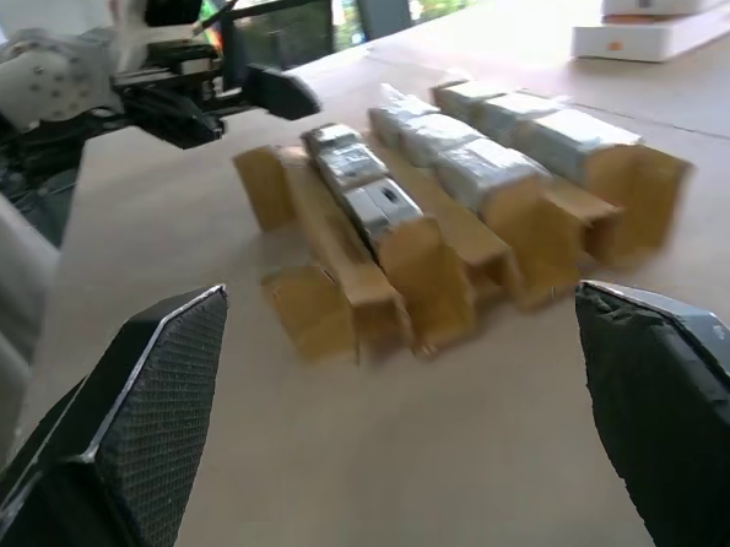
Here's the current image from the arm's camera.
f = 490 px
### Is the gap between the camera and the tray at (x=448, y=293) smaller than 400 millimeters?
Yes

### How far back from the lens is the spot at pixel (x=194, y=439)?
80 millimeters

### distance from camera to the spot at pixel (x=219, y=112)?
333 millimeters

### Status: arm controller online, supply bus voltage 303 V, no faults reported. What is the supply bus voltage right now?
The supply bus voltage is 303 V.

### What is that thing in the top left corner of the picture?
It looks like part of a robot arm with a black gripper at its end.

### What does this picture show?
It shows a gripper's view of a table with open cardboard boxes holding silvery items, with another robot arm nearby.

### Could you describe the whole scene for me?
Several open cardboard boxes sit in a group on a pale tabletop, holding silvery, shiny items. Black gripper fingers frame the view at the lower left and right, and another robot arm reaches in from the upper left. White boxes sit at the top right, and there are windows with greenery behind.

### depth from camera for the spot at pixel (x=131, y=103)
286 millimeters

